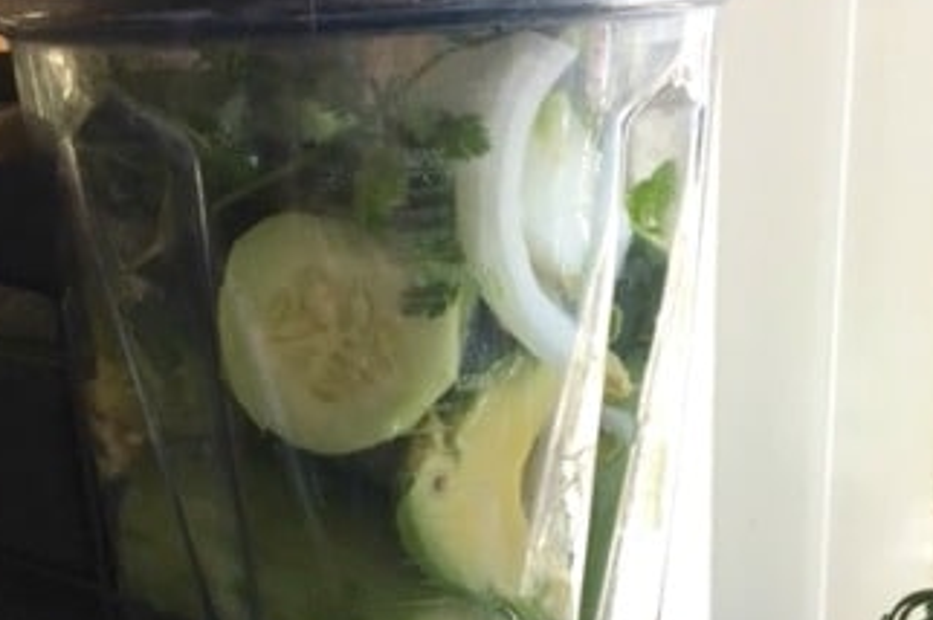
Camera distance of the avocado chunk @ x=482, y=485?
about 18.4 inches

